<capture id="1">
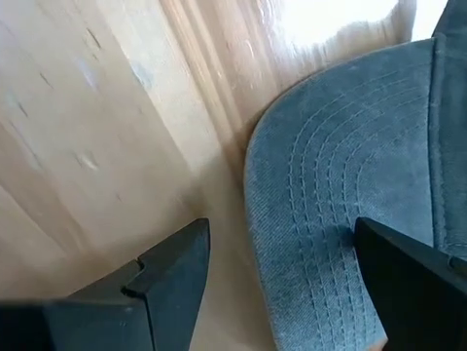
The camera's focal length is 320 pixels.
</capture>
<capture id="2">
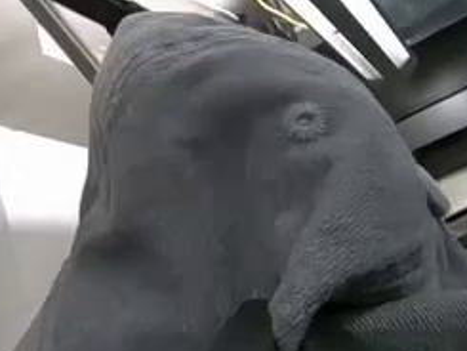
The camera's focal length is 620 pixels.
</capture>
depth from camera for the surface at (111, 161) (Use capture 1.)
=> 0.095m, roughly.
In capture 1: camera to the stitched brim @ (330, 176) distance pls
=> Around 0.116m.
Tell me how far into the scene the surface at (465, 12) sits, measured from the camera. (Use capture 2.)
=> It's roughly 3.261m from the lens.
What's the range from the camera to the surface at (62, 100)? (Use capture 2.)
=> Somewhere near 3.239m.
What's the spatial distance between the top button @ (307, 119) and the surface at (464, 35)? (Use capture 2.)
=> That's roughly 3.616m.
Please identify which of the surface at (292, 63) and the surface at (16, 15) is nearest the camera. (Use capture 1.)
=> The surface at (16, 15) is closer.
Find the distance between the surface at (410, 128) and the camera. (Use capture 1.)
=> 0.129m from the camera.
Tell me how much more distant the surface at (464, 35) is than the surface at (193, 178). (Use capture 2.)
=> 3.308m behind.
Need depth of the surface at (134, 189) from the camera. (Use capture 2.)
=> The surface at (134, 189) sits about 0.136m away.
